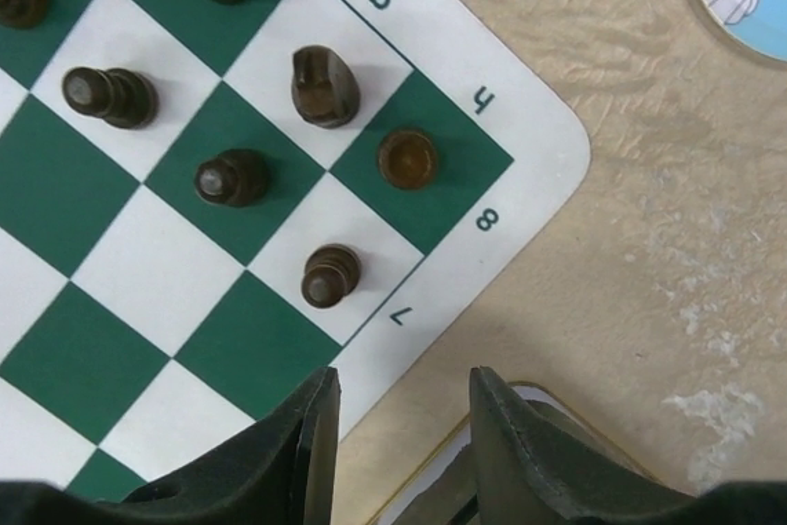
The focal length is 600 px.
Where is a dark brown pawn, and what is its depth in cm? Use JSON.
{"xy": [105, 94], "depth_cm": 13.9}
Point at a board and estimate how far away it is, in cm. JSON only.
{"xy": [69, 325], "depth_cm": 17.8}
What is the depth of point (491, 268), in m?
0.176
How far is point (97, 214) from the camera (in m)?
0.170
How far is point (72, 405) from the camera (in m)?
0.184
